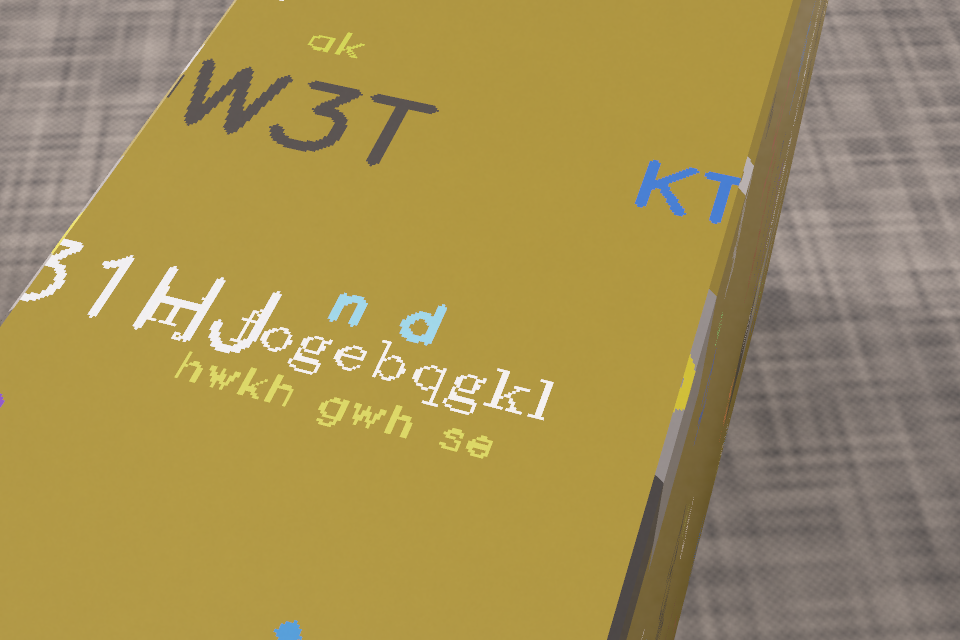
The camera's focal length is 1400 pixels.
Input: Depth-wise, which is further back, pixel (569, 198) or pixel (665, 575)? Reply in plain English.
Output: Of the pair pixel (569, 198) and pixel (665, 575), the one farther out is pixel (665, 575).
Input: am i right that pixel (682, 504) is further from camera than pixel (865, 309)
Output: no
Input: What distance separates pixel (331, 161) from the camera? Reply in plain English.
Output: From the lens, pixel (331, 161) is about 13.5 cm away.
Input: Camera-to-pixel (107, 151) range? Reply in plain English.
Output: The z-distance from the camera to pixel (107, 151) is 42.3 cm.
